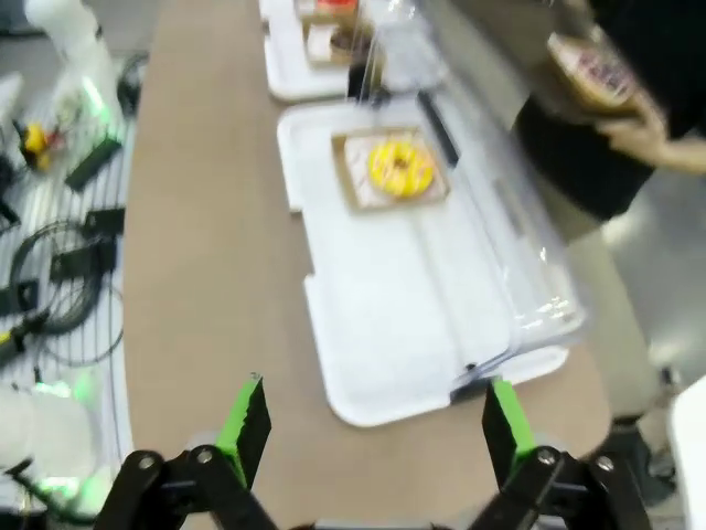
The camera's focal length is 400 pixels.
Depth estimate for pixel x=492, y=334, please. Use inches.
Somewhere near 18.6 inches.
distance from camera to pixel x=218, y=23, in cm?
The camera is 72.7 centimetres from pixel x=218, y=23.
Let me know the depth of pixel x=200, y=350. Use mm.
It's about 444 millimetres away.
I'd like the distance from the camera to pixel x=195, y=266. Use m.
The depth is 0.489 metres.
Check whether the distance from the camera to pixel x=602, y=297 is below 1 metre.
no
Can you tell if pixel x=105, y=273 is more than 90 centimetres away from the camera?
no
